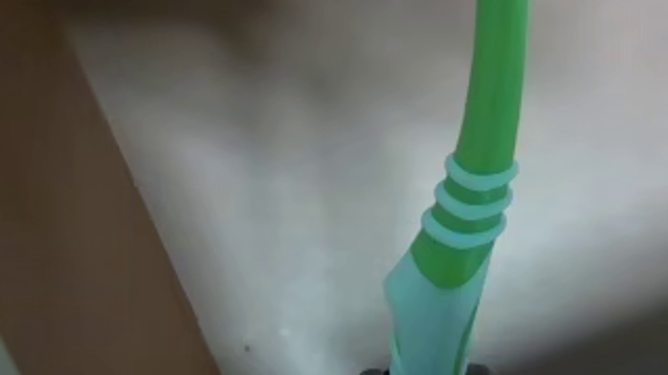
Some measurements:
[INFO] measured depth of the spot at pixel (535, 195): 17.6 centimetres
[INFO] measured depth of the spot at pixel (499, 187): 7.7 centimetres
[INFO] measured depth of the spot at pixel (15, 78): 12.7 centimetres
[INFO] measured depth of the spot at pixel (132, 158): 16.8 centimetres
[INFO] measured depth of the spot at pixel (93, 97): 16.3 centimetres
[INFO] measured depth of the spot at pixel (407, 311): 8.4 centimetres
